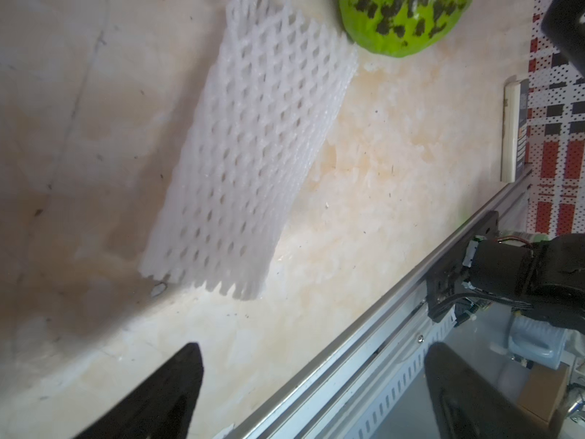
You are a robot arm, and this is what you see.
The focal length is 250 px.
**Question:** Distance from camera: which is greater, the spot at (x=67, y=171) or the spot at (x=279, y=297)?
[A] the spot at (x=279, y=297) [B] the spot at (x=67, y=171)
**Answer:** A

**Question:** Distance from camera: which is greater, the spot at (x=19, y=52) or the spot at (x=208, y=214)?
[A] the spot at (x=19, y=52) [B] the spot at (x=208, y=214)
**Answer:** B

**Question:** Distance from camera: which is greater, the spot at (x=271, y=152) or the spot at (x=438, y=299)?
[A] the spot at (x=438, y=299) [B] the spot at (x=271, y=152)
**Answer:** A

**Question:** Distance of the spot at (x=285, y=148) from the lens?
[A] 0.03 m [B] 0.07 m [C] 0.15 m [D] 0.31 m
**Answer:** C

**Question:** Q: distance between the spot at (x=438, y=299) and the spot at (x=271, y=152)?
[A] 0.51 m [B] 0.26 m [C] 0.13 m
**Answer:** B

